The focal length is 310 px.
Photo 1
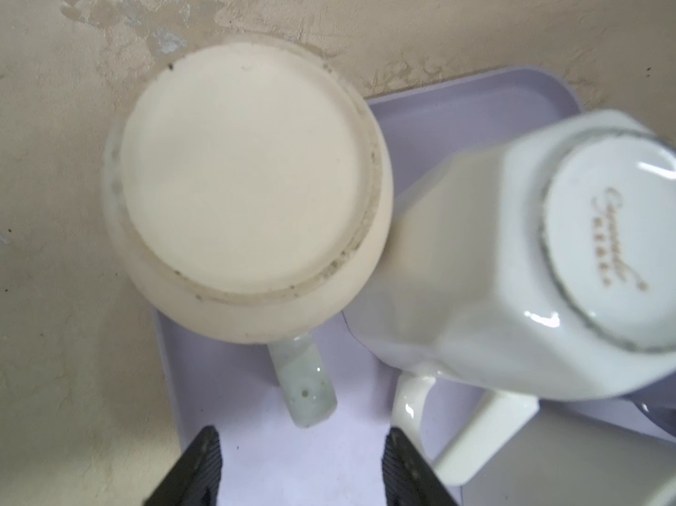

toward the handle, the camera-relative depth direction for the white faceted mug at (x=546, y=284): farther
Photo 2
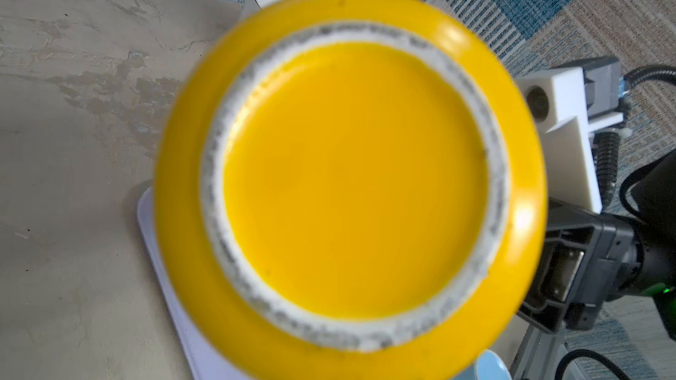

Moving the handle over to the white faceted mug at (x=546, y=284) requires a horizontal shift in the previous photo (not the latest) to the right.
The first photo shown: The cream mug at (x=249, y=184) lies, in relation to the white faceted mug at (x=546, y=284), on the left side of it in the image.
